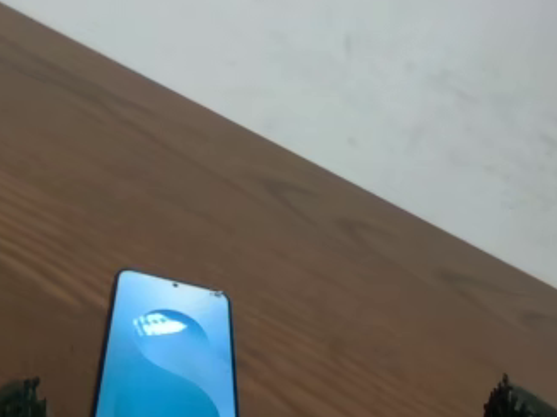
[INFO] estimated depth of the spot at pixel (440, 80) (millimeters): 570
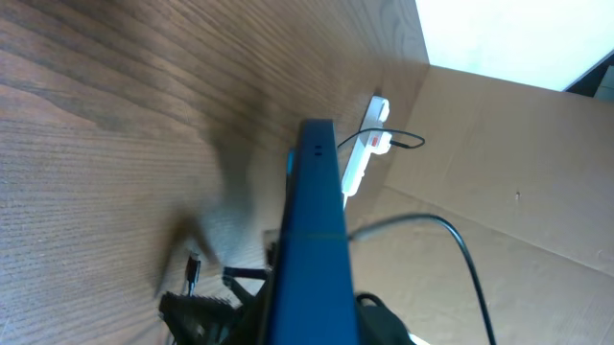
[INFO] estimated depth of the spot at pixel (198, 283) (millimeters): 340
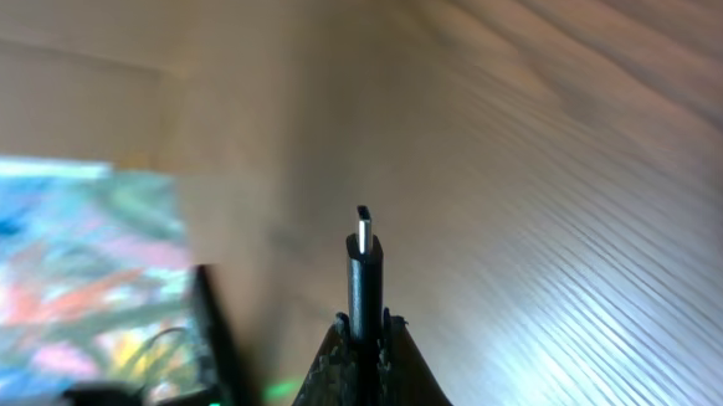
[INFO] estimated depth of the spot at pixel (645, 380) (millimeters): 135
